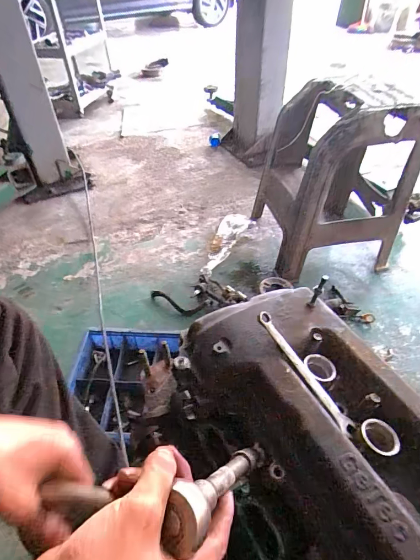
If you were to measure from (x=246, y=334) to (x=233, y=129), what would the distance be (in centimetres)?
223.0

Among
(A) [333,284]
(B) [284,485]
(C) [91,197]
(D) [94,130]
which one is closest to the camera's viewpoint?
(B) [284,485]

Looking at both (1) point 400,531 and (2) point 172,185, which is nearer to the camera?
(1) point 400,531

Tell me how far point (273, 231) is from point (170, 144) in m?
1.14

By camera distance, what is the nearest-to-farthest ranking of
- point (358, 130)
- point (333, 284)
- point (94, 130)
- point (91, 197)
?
point (358, 130), point (333, 284), point (91, 197), point (94, 130)

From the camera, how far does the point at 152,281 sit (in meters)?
1.37

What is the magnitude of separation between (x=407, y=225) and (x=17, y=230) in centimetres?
179.3

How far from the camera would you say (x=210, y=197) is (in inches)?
71.32

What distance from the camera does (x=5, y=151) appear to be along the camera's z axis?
5.640 feet

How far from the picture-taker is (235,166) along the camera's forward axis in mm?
2040

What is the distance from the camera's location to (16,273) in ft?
4.52

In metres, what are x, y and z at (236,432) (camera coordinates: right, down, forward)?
(0.030, 0.173, 0.394)

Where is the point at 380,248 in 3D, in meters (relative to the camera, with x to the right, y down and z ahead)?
(0.732, -0.136, 1.492)

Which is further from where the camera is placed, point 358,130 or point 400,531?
point 358,130

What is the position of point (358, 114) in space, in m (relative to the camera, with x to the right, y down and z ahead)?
(0.444, -0.495, 1.036)

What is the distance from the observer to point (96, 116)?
99.97 inches

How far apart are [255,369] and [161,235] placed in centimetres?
125.4

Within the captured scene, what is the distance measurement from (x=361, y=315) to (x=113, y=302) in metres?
0.90

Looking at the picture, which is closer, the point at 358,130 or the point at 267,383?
the point at 267,383

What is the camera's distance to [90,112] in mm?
2542

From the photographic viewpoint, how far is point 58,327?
4.009 ft

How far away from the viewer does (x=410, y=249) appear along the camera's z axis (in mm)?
1540

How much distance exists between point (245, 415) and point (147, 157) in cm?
198.9
